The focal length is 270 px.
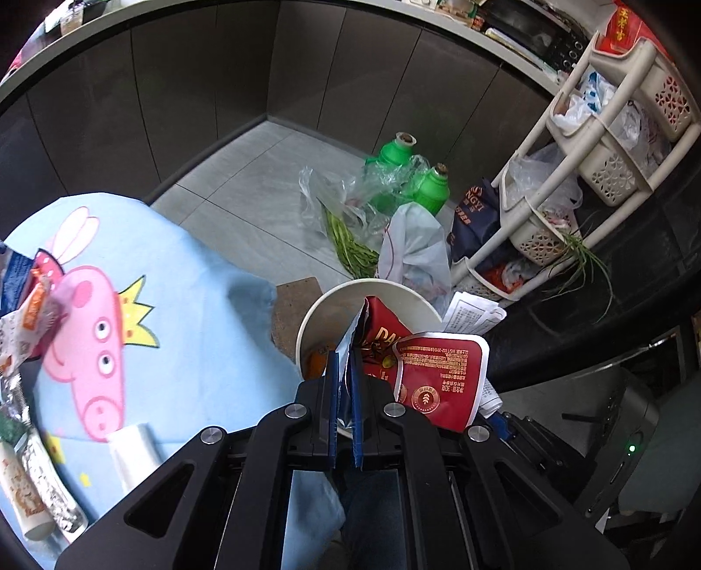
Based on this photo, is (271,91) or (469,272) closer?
(469,272)

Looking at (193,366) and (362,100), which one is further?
(362,100)

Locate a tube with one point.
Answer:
(22, 496)

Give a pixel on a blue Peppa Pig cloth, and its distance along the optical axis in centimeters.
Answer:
[145,316], 16.2 centimeters

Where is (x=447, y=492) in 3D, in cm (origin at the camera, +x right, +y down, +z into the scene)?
(2.3, 4.3, 4.4)

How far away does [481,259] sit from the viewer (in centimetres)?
69.7

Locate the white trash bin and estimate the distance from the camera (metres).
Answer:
(316,316), 0.314 metres

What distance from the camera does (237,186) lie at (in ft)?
3.14

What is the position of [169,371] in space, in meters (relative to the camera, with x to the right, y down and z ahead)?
(-0.120, 0.053, 0.152)

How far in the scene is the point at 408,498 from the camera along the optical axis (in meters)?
0.04

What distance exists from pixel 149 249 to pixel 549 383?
4.647 ft

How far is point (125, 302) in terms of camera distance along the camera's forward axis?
6.39 inches

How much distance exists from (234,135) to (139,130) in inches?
22.20

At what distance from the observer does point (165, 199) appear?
854mm

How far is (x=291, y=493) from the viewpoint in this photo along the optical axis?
0.463 feet

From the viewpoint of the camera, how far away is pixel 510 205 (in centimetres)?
58.9

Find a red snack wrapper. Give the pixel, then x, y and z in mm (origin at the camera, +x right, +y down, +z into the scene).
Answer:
(438, 377), at (47, 41, 123)

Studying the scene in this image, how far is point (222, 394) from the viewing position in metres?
0.16

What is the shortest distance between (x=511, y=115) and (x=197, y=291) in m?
1.10

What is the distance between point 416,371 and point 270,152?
1.24 meters
